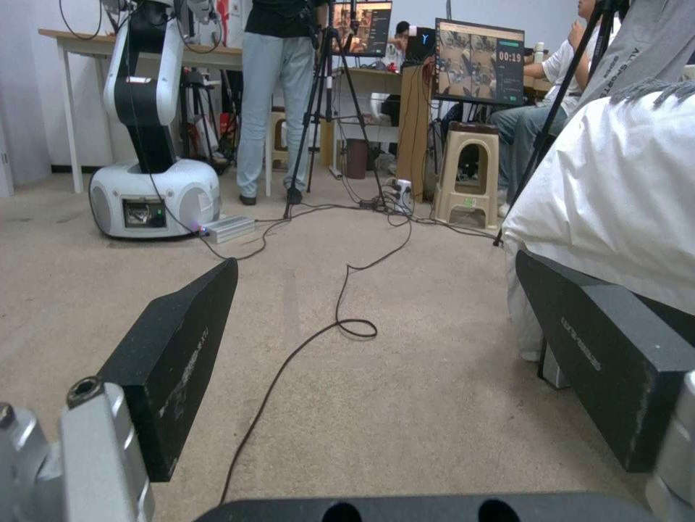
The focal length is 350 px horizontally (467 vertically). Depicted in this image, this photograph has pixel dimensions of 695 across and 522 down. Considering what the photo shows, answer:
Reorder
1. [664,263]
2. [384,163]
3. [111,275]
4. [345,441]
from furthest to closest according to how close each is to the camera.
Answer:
[384,163], [111,275], [345,441], [664,263]

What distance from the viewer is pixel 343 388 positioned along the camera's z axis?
83.2 centimetres

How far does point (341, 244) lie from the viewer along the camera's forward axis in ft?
5.238

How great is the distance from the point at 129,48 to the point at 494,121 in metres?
1.934

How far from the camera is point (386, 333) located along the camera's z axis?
1.027m

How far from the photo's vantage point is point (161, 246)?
1463 mm

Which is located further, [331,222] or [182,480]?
[331,222]

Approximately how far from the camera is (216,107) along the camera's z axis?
3090mm

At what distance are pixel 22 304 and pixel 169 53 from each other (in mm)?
921

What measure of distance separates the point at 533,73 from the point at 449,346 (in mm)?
2078

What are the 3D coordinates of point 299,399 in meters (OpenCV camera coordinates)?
(-0.112, 0.224, 0.792)

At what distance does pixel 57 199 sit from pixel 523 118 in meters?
2.705

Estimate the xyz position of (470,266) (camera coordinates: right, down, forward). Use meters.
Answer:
(0.507, 0.000, 1.473)

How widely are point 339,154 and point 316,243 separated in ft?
4.819

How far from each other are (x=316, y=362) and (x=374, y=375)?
15.1 centimetres

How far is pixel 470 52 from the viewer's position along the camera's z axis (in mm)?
2035

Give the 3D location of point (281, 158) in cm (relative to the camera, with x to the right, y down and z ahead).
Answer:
(-54.4, -65.7, 284.8)

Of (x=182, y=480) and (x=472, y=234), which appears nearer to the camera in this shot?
(x=182, y=480)

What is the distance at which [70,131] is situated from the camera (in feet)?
6.697

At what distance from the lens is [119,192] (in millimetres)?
1438

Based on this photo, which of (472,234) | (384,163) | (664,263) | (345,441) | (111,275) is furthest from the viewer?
(384,163)

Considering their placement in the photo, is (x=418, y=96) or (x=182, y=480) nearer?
(x=182, y=480)

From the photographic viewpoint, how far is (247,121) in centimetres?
200.2
